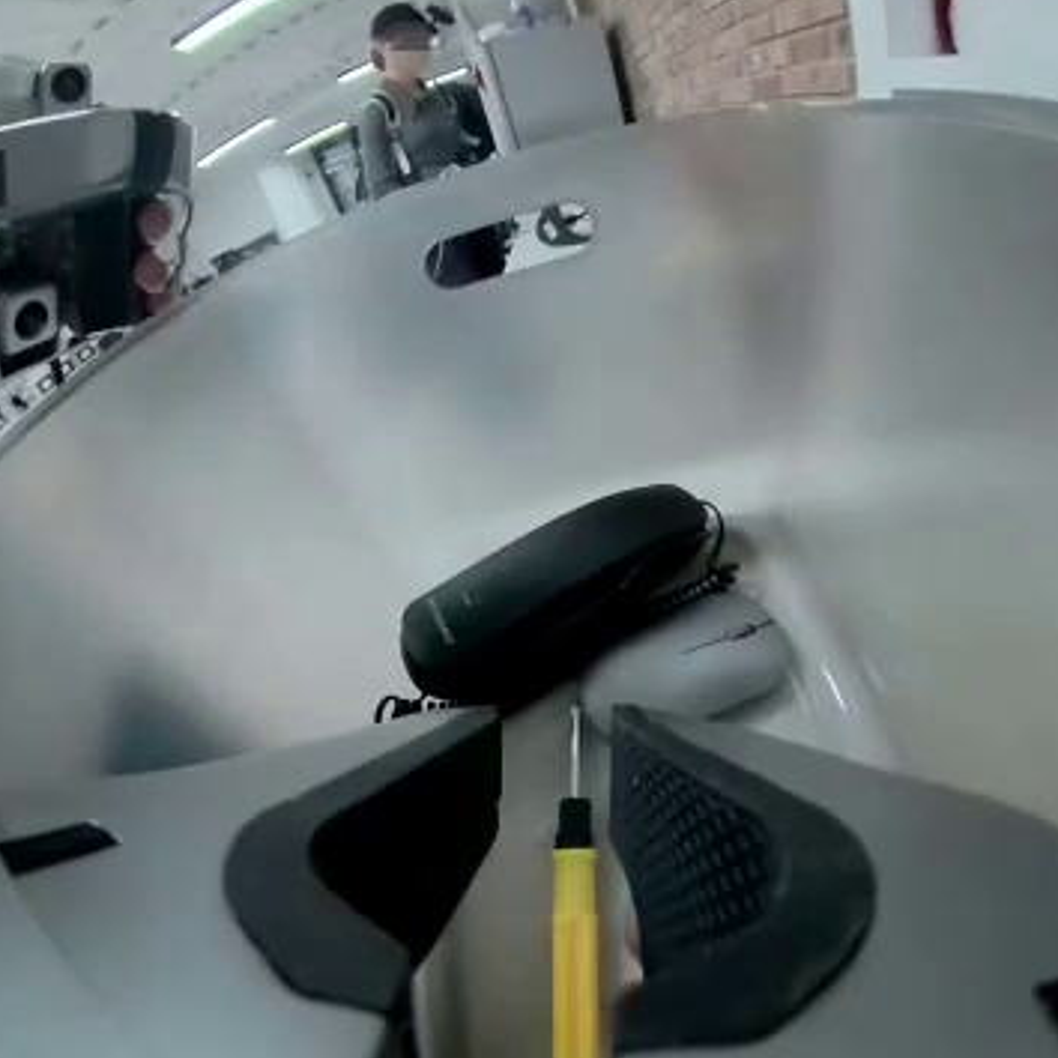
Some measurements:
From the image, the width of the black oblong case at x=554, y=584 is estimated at 76 mm.
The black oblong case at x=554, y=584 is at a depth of 225 mm.
